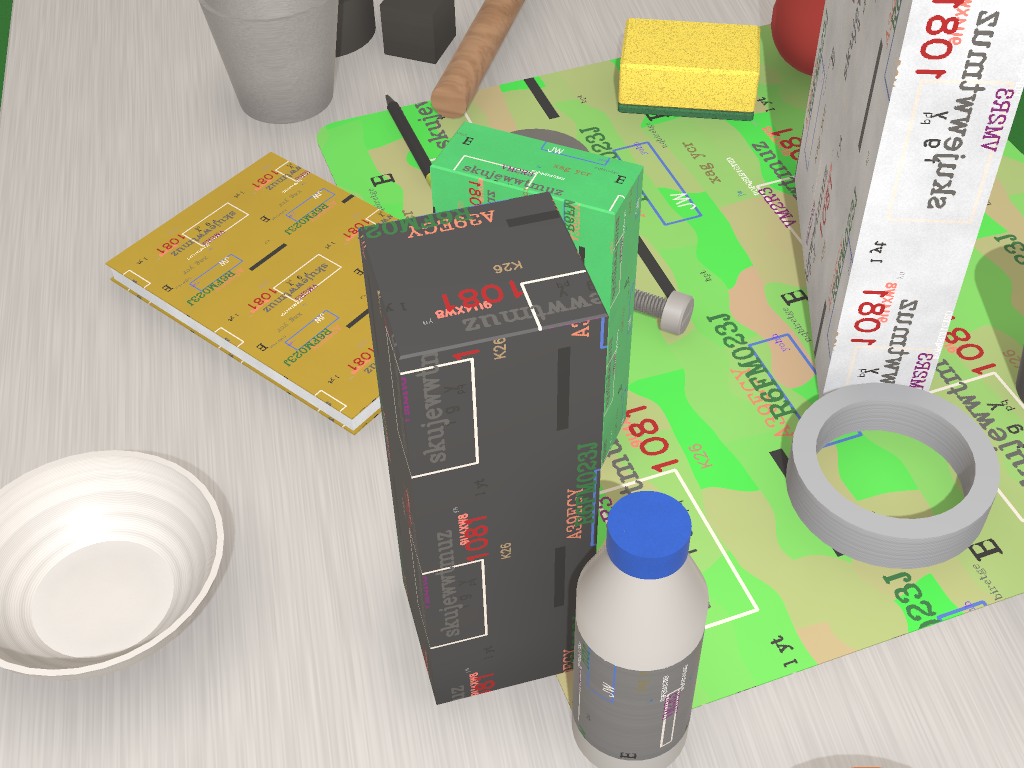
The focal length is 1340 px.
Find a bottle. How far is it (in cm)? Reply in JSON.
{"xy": [638, 636], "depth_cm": 49.0}
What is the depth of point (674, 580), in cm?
48.3
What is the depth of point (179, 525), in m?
0.641
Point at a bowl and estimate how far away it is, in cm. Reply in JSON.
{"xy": [102, 562], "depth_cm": 64.0}
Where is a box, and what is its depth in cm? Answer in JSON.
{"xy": [489, 432], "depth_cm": 46.7}
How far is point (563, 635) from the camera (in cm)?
57.6
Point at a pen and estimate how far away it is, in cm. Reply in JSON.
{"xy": [409, 137], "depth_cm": 86.0}
